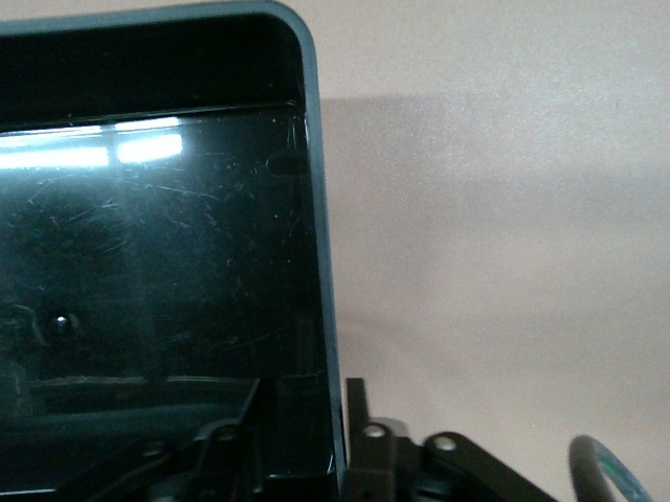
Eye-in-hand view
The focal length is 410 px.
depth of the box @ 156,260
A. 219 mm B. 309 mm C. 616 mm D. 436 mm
A
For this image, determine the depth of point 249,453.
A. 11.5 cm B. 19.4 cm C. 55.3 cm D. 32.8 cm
A
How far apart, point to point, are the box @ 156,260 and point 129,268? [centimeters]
1.6 cm
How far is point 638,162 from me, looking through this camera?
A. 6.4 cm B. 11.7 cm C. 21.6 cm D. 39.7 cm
C
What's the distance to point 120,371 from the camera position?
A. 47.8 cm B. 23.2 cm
B
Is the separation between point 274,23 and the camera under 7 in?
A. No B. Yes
B
